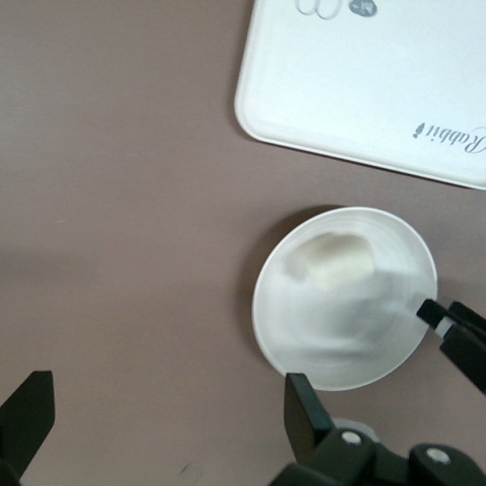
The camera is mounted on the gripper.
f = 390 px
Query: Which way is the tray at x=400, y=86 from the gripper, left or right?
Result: Should be right.
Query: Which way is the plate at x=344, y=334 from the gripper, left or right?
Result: Should be right.
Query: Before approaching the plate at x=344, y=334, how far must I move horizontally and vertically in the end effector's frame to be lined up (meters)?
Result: It's 0.176 meters to the right and 0.057 meters down in the gripper's frame.
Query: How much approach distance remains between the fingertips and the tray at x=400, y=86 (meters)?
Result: It's 0.234 meters.
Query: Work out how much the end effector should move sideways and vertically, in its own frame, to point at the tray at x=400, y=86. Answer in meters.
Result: The alignment correction needed for the tray at x=400, y=86 in gripper coordinates is 0.212 meters to the right and 0.199 meters up.
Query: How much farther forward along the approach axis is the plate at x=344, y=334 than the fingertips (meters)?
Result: Roughly 0.263 meters ahead of the tips.
